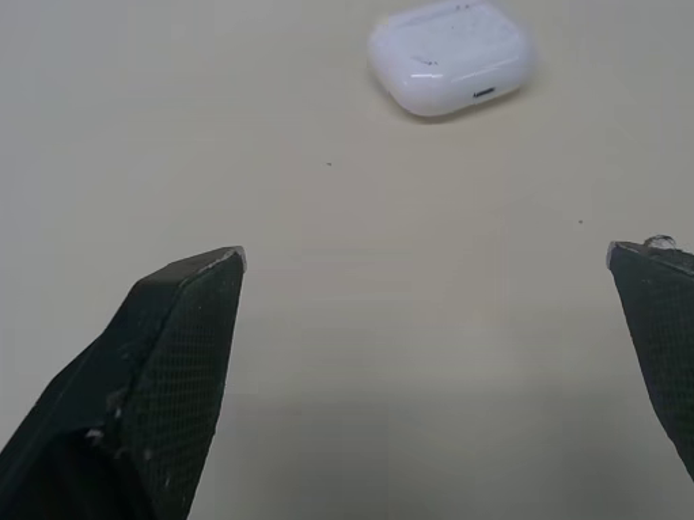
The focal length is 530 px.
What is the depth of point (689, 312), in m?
0.074
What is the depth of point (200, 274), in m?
0.080
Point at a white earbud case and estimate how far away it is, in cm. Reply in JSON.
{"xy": [450, 56], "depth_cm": 17.7}
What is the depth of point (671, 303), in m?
0.079
